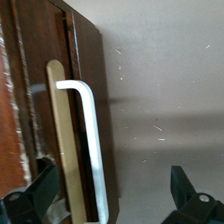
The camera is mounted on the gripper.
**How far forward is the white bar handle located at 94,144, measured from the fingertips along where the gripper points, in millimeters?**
24 mm

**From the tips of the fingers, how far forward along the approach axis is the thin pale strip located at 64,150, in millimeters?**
13 mm

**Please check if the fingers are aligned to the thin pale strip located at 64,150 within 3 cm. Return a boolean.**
false

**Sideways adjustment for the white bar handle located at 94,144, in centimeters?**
left 1.2 cm

